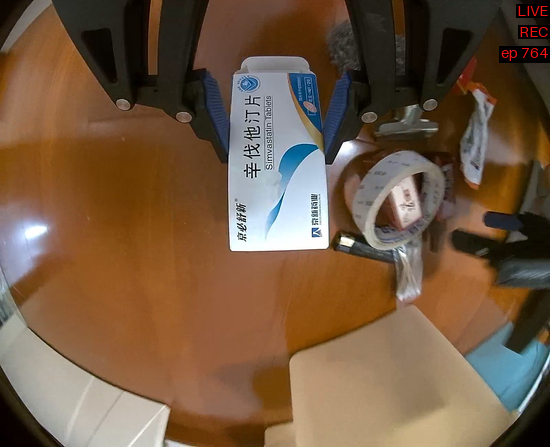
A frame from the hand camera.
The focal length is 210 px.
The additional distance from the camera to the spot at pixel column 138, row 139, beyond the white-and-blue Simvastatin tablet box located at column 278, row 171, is 0.060 metres.
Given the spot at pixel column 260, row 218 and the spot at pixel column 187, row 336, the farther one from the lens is the spot at pixel column 187, row 336.
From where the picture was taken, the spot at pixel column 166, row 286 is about 0.214 metres away.
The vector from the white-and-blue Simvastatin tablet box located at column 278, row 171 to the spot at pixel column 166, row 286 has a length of 0.200 metres.
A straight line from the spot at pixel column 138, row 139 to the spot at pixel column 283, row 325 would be 0.265 metres long.
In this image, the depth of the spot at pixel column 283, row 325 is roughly 0.235 metres.
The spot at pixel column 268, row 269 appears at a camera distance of 0.212 metres.
